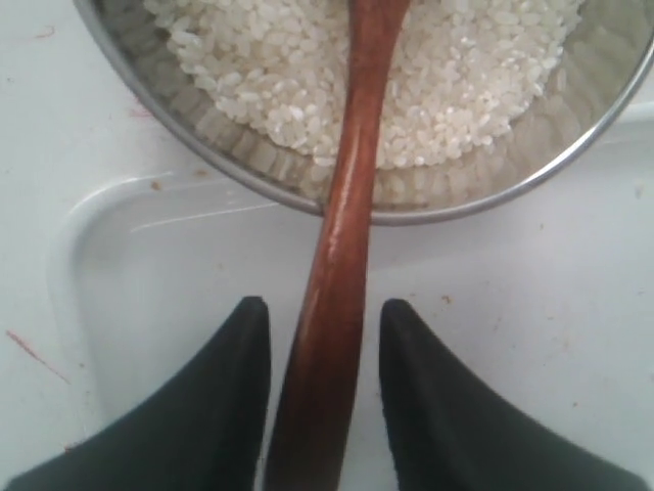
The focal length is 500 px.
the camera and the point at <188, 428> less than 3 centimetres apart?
No
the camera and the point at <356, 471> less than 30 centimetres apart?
Yes
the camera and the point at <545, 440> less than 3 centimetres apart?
No
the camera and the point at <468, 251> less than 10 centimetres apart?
No
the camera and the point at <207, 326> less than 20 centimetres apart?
Yes
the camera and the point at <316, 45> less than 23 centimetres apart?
Yes
